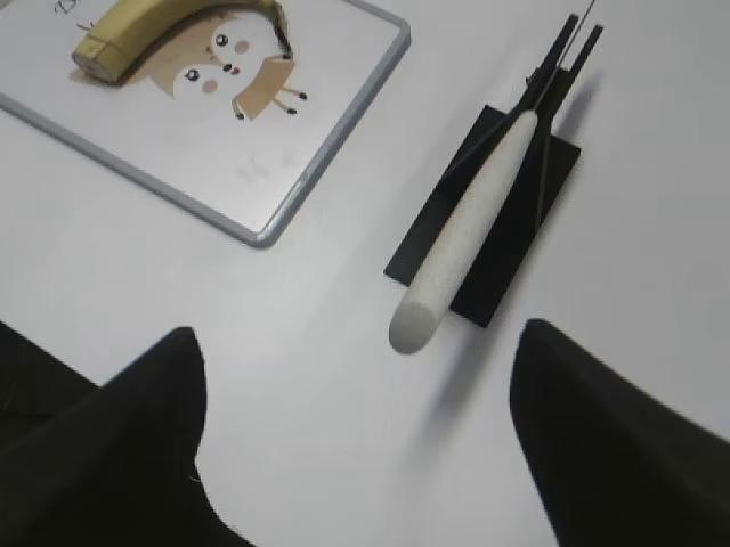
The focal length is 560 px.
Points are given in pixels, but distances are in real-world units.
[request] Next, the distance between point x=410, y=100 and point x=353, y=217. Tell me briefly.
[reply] Close to 107 millimetres.
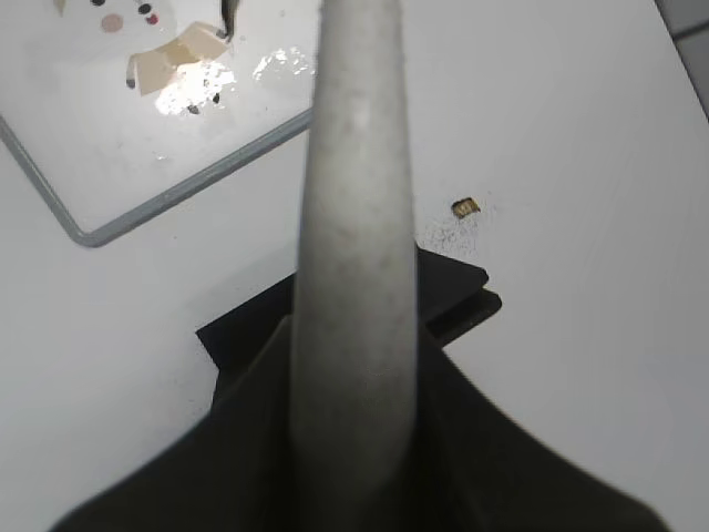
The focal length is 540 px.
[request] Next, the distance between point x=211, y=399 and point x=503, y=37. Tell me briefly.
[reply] Close to 320 millimetres.
